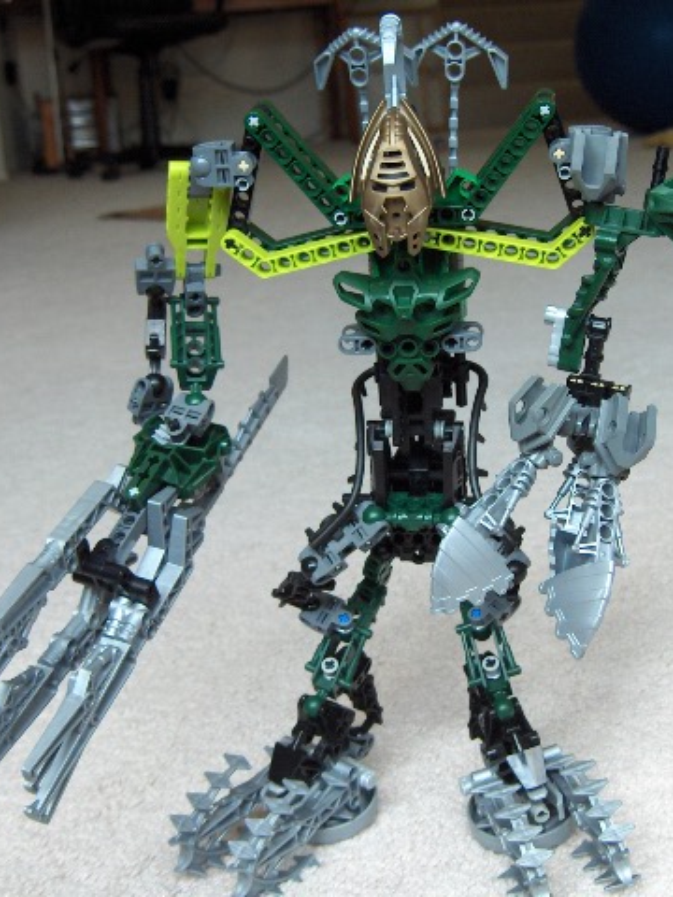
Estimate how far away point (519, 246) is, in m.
0.508
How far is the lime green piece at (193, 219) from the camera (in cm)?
51.4
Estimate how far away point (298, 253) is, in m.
0.513
